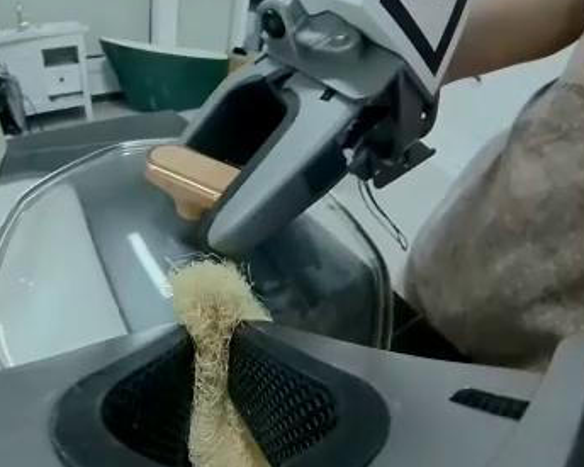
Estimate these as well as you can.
**Question:** Which is farther away in this picture, the surface at x=316, y=365 or the surface at x=265, y=204?
(A) the surface at x=316, y=365 (B) the surface at x=265, y=204
**Answer:** B

**Question:** So how far is the scrubber @ x=202, y=304 from the surface at x=316, y=365?
(A) 0.09 m (B) 0.03 m (C) 0.01 m (D) 0.05 m
**Answer:** D

**Question:** Estimate depth: the scrubber @ x=202, y=304.
(A) 0.03 m (B) 0.10 m (C) 0.04 m (D) 0.06 m
**Answer:** B

